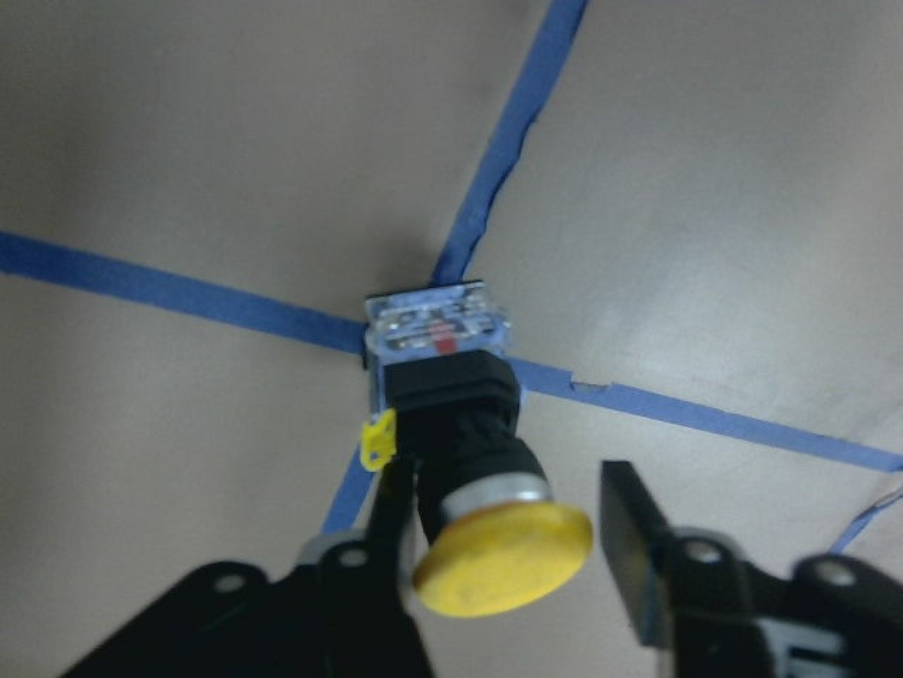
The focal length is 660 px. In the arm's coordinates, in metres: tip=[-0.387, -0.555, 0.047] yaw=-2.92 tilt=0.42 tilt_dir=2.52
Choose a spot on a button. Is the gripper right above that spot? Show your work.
Button: at (452, 425)
Going straight down, the gripper lands at: (510, 496)
Error right in the image: about -0.012 m
Error up in the image: about 0.022 m
Image right, in the arm's axes = (cos(yaw), sin(yaw)) = (cos(-2.92), sin(-2.92)) = (-0.976, -0.220)
Image up, in the arm's axes = (-sin(yaw), cos(yaw)) = (0.220, -0.976)
Move = error right * image right + error up * image up = -0.012 * (-0.976, -0.220) + 0.022 * (0.220, -0.976) = (0.017, -0.019) m
Target = tip + move = (-0.387, -0.555) + (0.017, -0.019) = (-0.370, -0.574) m
Distance to move = sqrt(0.017^2 + (-0.019)^2) = 0.025 m
Lined up (within 0.02 m)? 0.025 >= 0.02, so no
